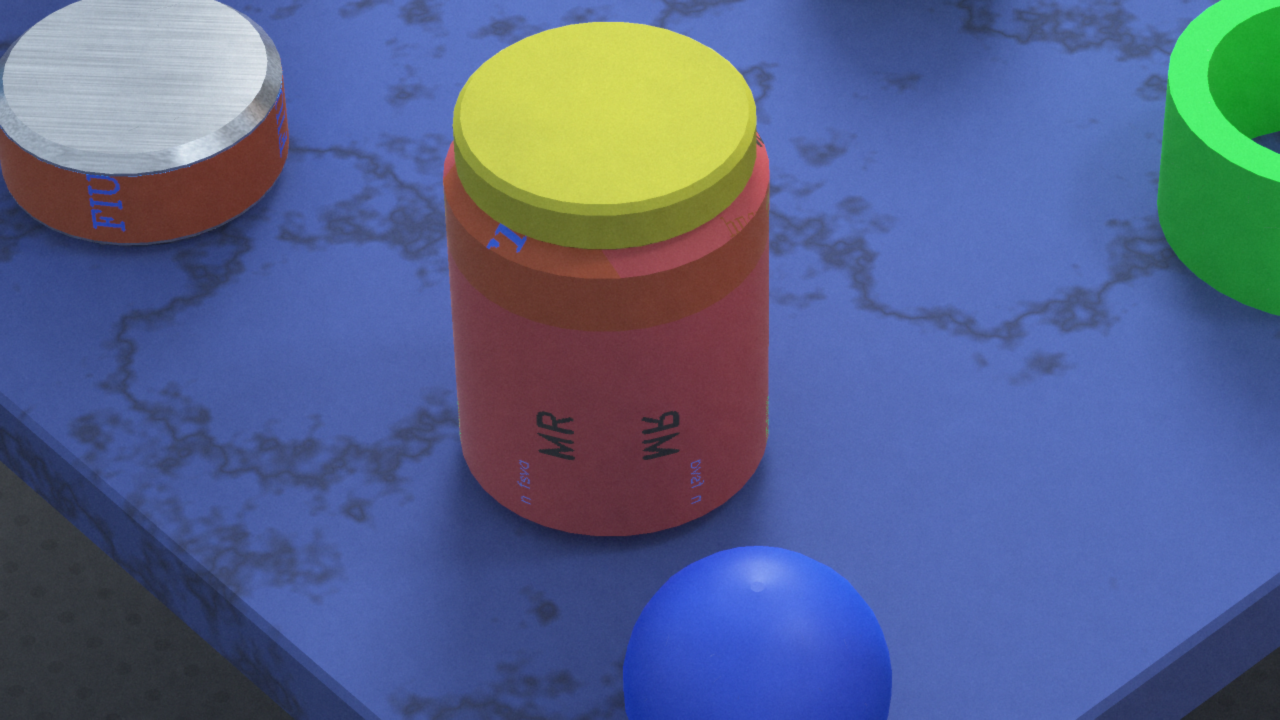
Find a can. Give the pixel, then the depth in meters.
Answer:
(141, 119), 1.190 meters

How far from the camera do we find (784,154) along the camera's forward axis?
1.228 metres

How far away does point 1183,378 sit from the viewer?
3.782ft

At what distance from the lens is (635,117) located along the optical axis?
105.6 cm

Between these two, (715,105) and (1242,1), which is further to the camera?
(1242,1)

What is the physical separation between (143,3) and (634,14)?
0.154m

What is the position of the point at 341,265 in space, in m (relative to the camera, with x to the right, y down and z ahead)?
(-0.086, -0.027, 1.194)

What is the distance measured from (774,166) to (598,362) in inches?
7.10

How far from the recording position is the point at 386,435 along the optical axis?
1.142 m

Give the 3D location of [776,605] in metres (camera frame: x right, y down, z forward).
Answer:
(0.033, 0.059, 1.000)

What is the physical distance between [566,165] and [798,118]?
209 mm

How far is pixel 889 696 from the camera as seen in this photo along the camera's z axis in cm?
101.9

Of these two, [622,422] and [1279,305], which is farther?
[1279,305]

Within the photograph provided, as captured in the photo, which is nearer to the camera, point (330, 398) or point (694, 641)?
point (694, 641)

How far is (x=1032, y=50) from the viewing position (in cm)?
126.2

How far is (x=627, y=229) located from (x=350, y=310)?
0.167 meters

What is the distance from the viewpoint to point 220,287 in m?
1.188

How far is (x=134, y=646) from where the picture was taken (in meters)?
2.010
